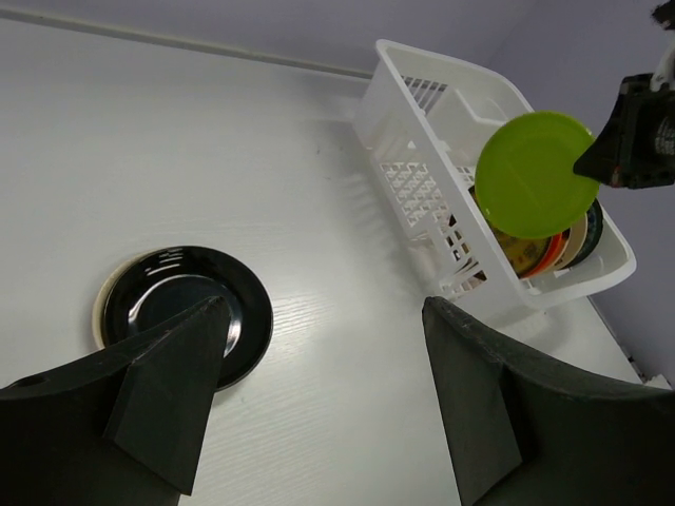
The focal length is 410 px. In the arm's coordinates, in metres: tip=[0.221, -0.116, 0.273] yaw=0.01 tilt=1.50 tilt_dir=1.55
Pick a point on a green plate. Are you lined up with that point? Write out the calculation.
Green plate: pixel (531, 195)
Spot straight below the gripper: (194, 440)
Error right in the image ≈ 0.310 m
Error up in the image ≈ 0.269 m
Image right, in the arm's axes = (cos(yaw), sin(yaw)) = (cos(0.01), sin(0.01)) = (1.000, 0.010)
Image up, in the arm's axes = (-sin(yaw), cos(yaw)) = (-0.010, 1.000)
Move = error right * image right + error up * image up = 0.310 * (1.000, 0.010) + 0.269 * (-0.010, 1.000) = (0.307, 0.272) m
Target = tip + move = (0.221, -0.116) + (0.307, 0.272) = (0.528, 0.156) m
Distance to move = sqrt(0.307^2 + 0.272^2) = 0.410 m
Lined up (within 0.02 m)? 0.410 >= 0.02, so no
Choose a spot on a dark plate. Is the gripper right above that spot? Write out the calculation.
Dark plate: pixel (170, 279)
Spot straight below the gripper: (194, 440)
Error right in the image ≈ -0.053 m
Error up in the image ≈ 0.141 m
Image right, in the arm's axes = (cos(yaw), sin(yaw)) = (cos(0.01), sin(0.01)) = (1.000, 0.010)
Image up, in the arm's axes = (-sin(yaw), cos(yaw)) = (-0.010, 1.000)
Move = error right * image right + error up * image up = -0.053 * (1.000, 0.010) + 0.141 * (-0.010, 1.000) = (-0.054, 0.140) m
Target = tip + move = (0.221, -0.116) + (-0.054, 0.140) = (0.167, 0.024) m
Distance to move = sqrt((-0.054)^2 + 0.140^2) = 0.150 m
Lined up (within 0.02 m)? 0.150 >= 0.02, so no
